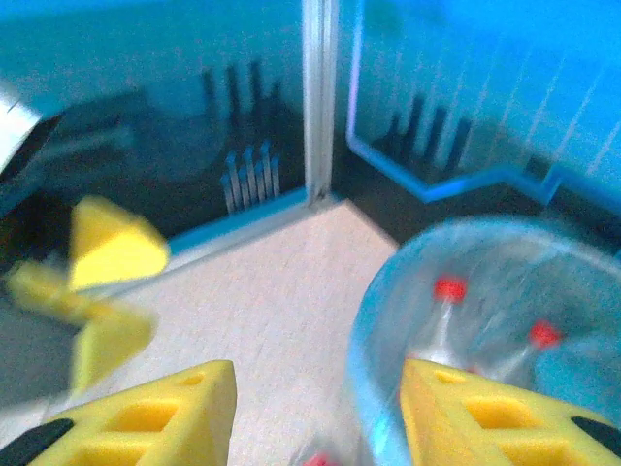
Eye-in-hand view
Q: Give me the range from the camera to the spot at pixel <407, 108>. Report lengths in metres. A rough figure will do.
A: 0.58 metres.
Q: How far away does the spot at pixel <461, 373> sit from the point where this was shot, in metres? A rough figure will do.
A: 0.08 metres.
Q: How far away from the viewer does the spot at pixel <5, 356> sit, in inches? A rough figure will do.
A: 6 inches.
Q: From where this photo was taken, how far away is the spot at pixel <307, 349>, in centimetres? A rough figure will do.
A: 58 centimetres.
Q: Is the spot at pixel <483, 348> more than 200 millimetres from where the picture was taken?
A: Yes.
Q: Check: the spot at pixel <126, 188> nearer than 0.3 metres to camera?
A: No.
